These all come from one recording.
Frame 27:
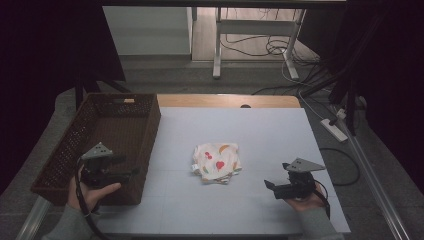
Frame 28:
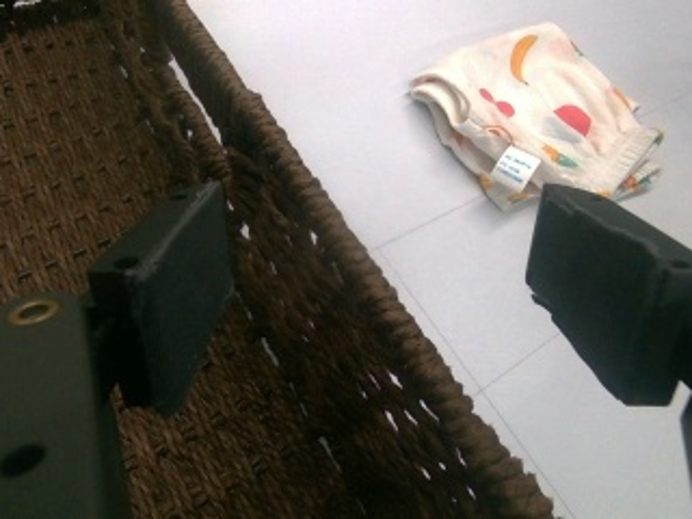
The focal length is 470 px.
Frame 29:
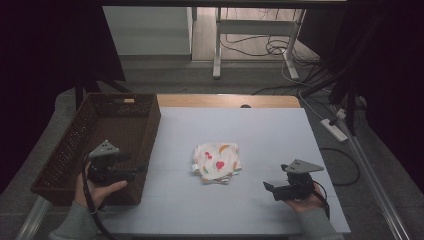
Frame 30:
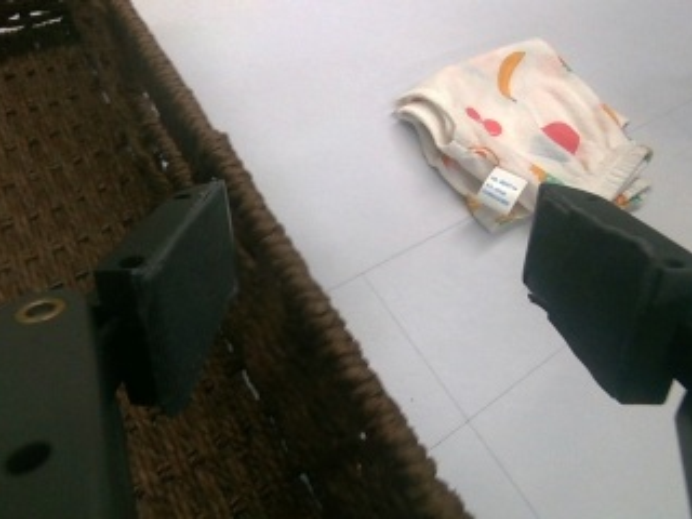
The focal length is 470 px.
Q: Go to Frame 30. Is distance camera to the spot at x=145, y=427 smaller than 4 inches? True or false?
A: False.
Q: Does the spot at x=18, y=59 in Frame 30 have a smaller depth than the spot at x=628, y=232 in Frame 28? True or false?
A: False.
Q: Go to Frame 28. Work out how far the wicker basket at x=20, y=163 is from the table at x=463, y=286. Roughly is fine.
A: 10 inches.
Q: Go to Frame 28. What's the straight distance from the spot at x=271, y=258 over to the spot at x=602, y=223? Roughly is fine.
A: 4 inches.
